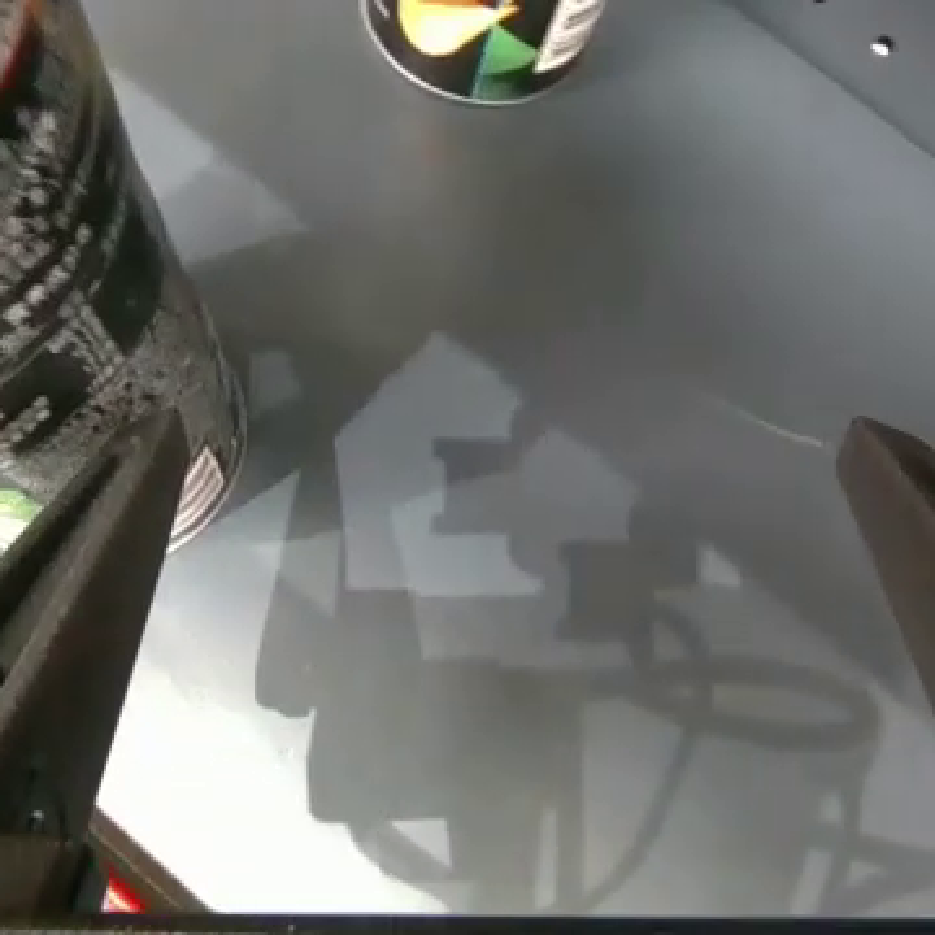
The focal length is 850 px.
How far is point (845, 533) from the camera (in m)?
0.244
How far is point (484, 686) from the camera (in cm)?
21.5
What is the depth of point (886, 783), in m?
0.221
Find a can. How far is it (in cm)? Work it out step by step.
Position in the image: (489, 50)
Edge pixels: (385, 51), (580, 51)
Size in pixels = 580 − 385 = 195 px
Actual size ≈ 6.1 cm
Depth = focal length × actual size ÷ size in pixels = 850 × 6.1 ÷ 195 = 26.6 cm
